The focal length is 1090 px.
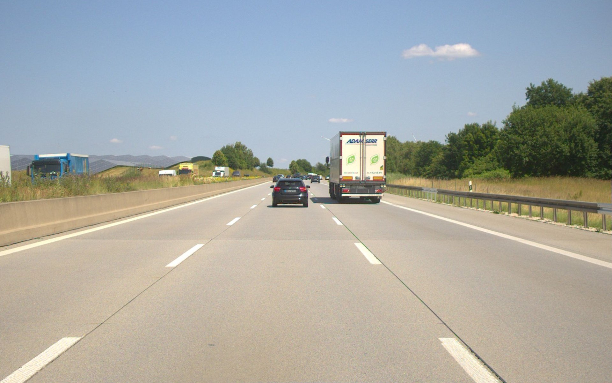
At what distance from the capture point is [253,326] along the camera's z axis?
11256 mm

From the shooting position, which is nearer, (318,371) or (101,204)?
(318,371)

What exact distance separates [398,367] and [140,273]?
9.50 metres

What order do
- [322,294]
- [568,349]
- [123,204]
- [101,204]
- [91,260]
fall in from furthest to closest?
[123,204] → [101,204] → [91,260] → [322,294] → [568,349]

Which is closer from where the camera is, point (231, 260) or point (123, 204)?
point (231, 260)

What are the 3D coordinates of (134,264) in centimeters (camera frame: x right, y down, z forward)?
(-292, 131, 1883)

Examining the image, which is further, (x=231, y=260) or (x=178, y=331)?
(x=231, y=260)

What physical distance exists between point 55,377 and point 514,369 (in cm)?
364

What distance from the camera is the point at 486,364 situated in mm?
9040

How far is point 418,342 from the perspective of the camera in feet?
33.4

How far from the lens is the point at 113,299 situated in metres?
13.5

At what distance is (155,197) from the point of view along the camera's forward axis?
4675cm

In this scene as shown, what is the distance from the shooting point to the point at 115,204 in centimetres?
3694

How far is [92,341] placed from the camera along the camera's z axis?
33.8 ft

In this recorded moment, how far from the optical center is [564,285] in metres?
15.5

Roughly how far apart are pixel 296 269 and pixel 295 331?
24.0 feet

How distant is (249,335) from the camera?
10.6 meters

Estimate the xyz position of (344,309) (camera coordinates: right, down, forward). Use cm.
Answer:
(47, 140, 1263)

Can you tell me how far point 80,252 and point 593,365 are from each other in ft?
47.5

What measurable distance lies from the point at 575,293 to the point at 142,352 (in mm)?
6998

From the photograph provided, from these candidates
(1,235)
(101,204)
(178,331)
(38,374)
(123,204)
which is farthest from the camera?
(123,204)

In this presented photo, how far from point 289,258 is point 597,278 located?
234 inches

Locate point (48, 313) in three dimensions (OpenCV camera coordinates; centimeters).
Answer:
(-284, 139, 1217)
